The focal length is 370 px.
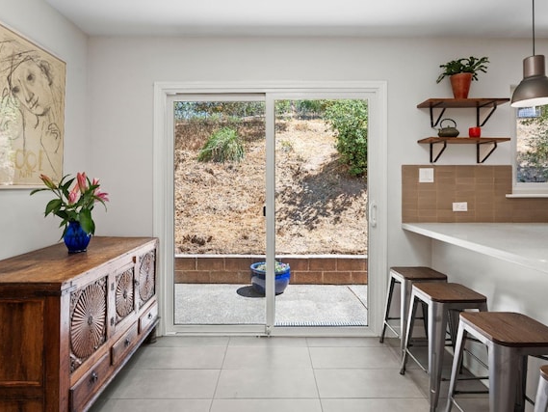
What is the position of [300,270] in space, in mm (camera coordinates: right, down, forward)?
(234, 558, 3226)

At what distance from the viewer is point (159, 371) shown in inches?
101

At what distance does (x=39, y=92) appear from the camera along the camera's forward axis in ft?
7.97

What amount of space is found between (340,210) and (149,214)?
5.32 feet

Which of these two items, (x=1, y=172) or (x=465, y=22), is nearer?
(x=1, y=172)

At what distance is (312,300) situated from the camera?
323 cm

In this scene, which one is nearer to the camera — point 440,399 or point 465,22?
point 440,399

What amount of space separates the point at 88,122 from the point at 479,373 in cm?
348

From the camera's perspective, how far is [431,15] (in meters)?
2.76

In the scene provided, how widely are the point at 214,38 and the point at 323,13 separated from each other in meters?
0.94

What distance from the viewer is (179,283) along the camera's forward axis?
128 inches

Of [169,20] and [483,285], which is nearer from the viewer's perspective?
[483,285]

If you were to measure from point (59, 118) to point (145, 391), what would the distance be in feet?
6.42

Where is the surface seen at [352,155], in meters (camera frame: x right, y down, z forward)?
(0.67, -0.43, 3.21)

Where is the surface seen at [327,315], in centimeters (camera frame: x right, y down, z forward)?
(47, 94, 322)

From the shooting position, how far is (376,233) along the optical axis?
317cm

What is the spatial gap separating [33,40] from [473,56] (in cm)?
332

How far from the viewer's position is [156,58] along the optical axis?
10.3ft

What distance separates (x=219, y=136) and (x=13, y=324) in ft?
6.78

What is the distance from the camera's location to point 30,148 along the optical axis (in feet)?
7.72

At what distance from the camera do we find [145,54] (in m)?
3.14
